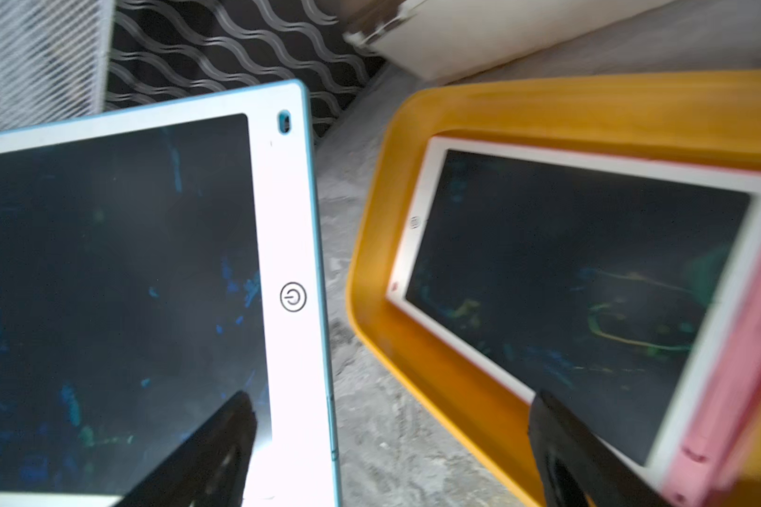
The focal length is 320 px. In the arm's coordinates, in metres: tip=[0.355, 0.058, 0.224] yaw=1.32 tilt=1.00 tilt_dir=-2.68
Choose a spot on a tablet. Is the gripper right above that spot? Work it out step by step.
Tablet: at (140, 269)
Spot straight below the gripper: (397, 412)
Offset right in the image ≈ -0.129 m
Offset up in the image ≈ 0.045 m
Image right, in the arm's axes = (cos(yaw), sin(yaw)) = (cos(1.32), sin(1.32)) = (0.248, 0.969)
Image up, in the arm's axes = (-sin(yaw), cos(yaw)) = (-0.969, 0.248)
Move = offset right * image right + offset up * image up = -0.129 * (0.248, 0.969) + 0.045 * (-0.969, 0.248) = (-0.076, -0.114) m
Goal = tip + move = (0.355, 0.058) + (-0.076, -0.114) = (0.279, -0.056) m
Length of the move = sqrt((-0.076)^2 + (-0.114)^2) = 0.137 m
Lined up (within 0.02 m)? 0.137 >= 0.02, so no
